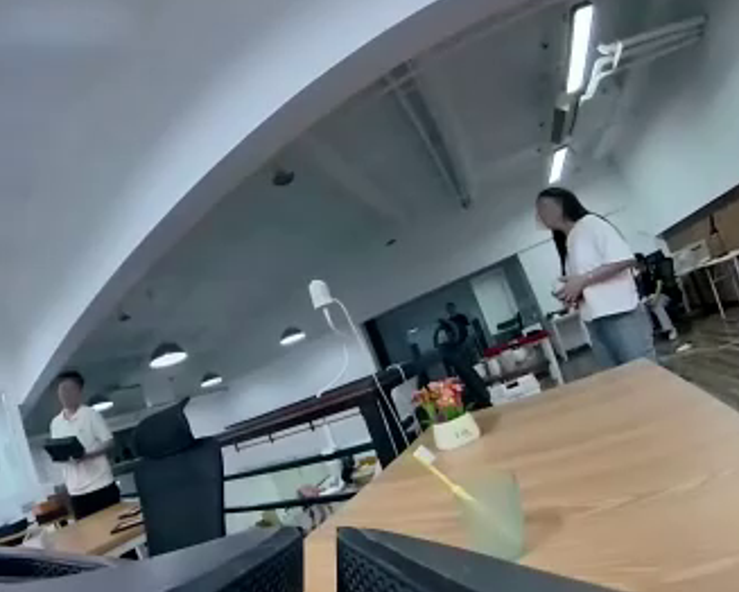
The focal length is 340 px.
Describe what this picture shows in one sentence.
A tilted view of an indoor workspace shows a wooden table with a cup, a toothbrush and a small pot of flowers, with people standing in the background.
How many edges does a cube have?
A cube has twelve edges.
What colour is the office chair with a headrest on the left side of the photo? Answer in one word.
Black
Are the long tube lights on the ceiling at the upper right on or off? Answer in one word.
On
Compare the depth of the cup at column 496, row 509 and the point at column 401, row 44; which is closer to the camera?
the cup at column 496, row 509
